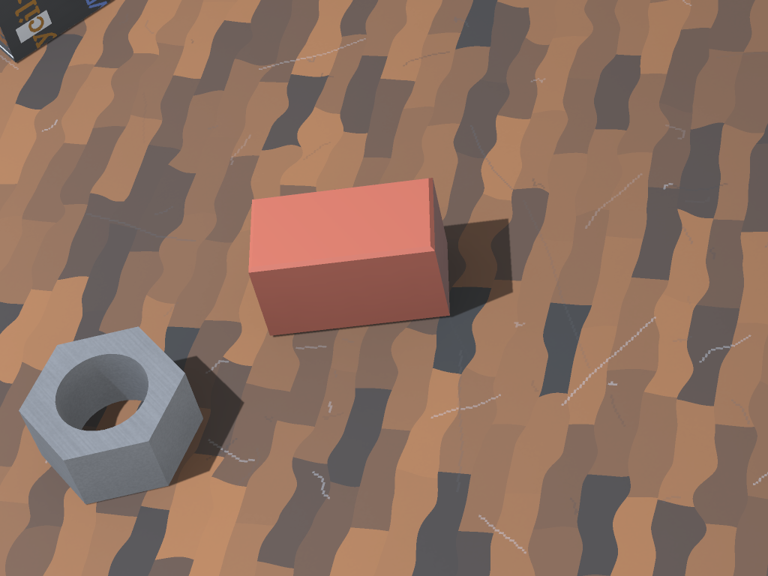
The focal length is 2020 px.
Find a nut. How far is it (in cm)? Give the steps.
Position in the image: (101, 385)
Edge pixels: (31, 433), (194, 396)
Apparent size = sqrt((194 - 31)^2 + (433 - 396)^2) = 167 px
Physical size: about 4.3 cm
Distance from the camera = focal length * physical size / apparent size = 2020 * 4.3 / 167 = 52.0 cm
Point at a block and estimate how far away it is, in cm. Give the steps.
Position in the image: (349, 257)
Edge pixels: (249, 268), (447, 245)
Apparent size = sqrt((447 - 249)^2 + (268 - 245)^2) = 199 px
Physical size: about 5.5 cm
Distance from the camera = focal length * physical size / apparent size = 2020 * 5.5 / 199 = 55.8 cm
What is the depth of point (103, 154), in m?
0.611
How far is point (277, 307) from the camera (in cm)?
54.3
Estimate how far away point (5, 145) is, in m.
0.621
